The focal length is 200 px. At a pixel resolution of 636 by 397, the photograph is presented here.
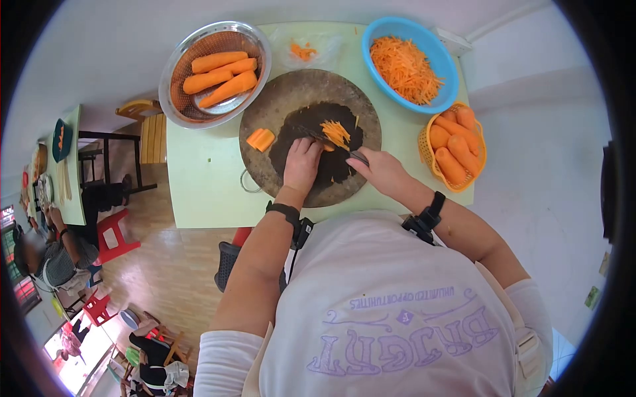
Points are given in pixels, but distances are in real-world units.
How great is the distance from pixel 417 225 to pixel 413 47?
50.4cm

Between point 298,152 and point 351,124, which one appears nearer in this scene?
point 298,152

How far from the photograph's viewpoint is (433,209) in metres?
0.30

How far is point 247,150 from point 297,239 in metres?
0.24

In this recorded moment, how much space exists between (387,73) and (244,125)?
1.231ft

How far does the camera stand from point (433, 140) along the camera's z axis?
41.5cm

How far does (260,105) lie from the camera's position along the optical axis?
44.6 centimetres

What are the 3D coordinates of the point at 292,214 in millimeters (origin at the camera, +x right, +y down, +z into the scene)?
(-28, 44, 396)

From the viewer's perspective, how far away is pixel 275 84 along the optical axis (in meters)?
0.44

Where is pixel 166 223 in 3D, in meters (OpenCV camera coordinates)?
(-1.046, 0.234, 1.233)

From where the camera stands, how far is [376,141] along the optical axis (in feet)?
1.54

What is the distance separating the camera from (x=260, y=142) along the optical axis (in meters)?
0.45

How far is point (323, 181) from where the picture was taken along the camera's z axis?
485mm

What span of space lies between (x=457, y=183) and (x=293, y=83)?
51.6cm

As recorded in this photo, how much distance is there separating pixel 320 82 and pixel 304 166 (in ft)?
0.72

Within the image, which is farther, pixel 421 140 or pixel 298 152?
pixel 421 140

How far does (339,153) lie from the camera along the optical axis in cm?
47.1

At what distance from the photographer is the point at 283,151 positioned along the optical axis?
1.543ft

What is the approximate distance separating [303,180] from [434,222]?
0.27 metres

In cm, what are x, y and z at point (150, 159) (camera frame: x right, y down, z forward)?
(-90.9, -19.2, 91.2)
